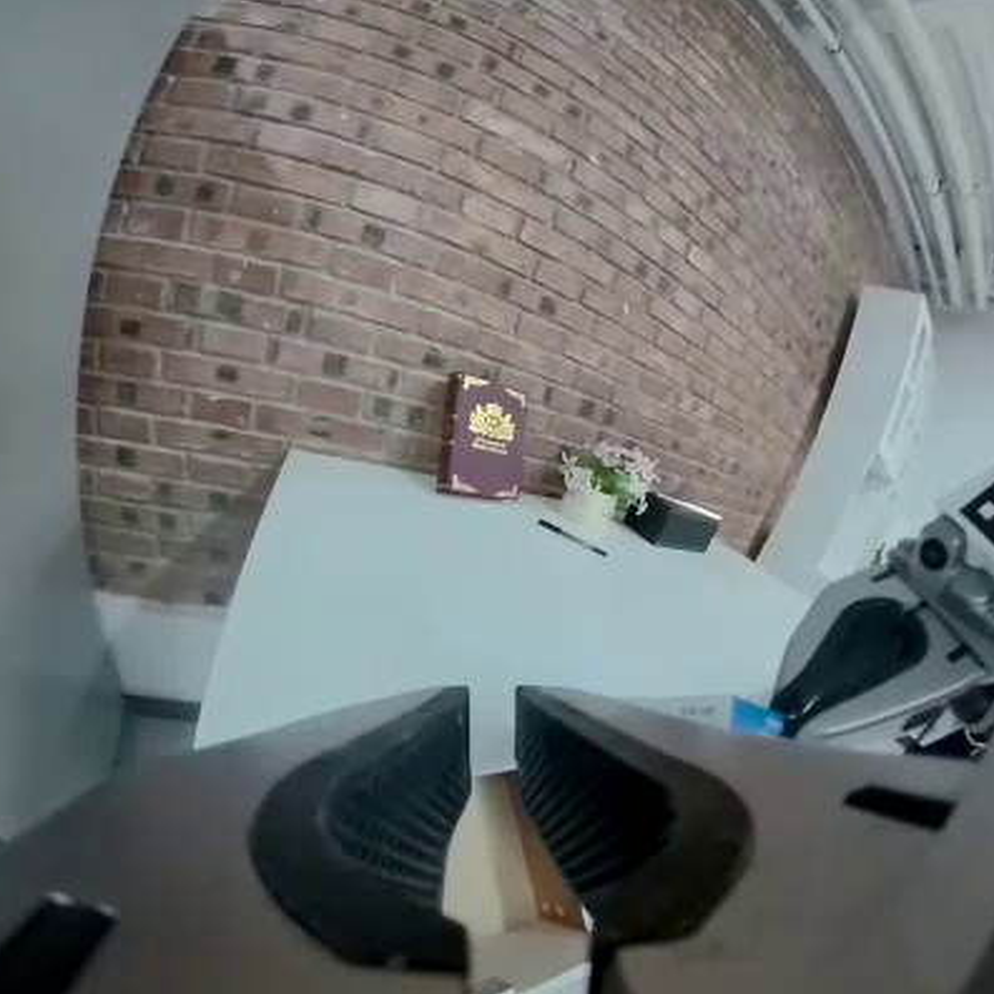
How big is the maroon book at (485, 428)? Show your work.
True size ≈ 21.2 cm
Edge pixels: (478, 494), (491, 382)
Size in pixels = √((491 - 478)² + (494 - 382)²) = 113 px
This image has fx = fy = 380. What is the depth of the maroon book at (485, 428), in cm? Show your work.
Distance from the camera = focal length × true size / size in pixels = 380 × 21.2 / 113 = 71.3 cm
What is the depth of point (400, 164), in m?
0.516
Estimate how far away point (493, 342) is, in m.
0.710
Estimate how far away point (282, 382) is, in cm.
60.1
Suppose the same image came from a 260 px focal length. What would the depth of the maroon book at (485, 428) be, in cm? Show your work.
Distance from the camera = focal length × true size / size in pixels = 260 × 21.2 / 113 = 48.8 cm
